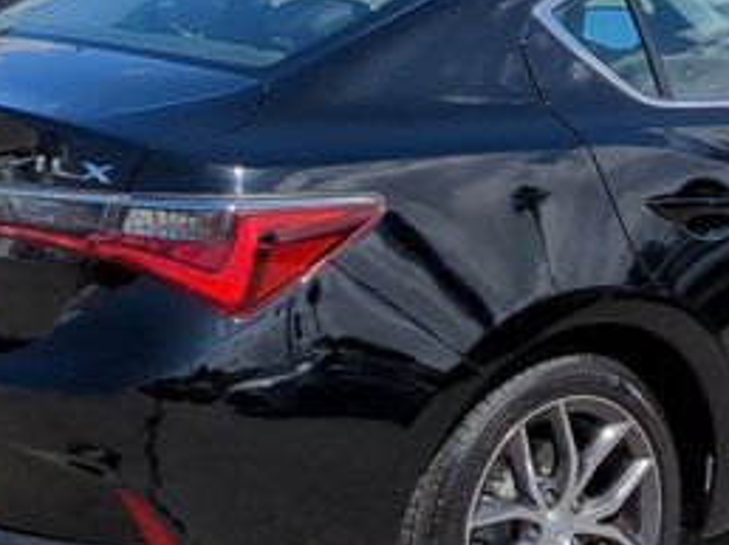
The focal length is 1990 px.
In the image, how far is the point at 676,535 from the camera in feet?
13.3

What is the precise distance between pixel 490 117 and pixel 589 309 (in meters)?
0.41

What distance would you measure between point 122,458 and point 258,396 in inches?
9.8

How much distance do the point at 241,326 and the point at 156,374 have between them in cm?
16

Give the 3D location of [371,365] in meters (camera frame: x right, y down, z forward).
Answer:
(0.01, 0.16, 3.46)

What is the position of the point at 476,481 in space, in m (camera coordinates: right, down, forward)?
(0.20, 0.38, 3.65)

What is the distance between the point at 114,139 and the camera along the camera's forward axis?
3.51 m

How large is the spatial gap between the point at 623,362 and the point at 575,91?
0.54m

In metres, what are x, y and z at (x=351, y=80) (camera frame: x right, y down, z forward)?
(-0.02, -0.36, 3.71)

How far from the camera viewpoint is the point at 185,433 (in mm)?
3364

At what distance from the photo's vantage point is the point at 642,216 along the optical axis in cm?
384

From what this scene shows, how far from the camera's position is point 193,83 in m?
3.76

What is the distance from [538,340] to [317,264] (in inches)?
18.6

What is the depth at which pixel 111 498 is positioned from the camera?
11.2 feet

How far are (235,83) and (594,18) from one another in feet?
2.58

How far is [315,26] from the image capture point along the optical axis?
155 inches

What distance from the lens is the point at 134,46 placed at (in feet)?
13.4

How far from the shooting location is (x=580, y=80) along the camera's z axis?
12.9 ft
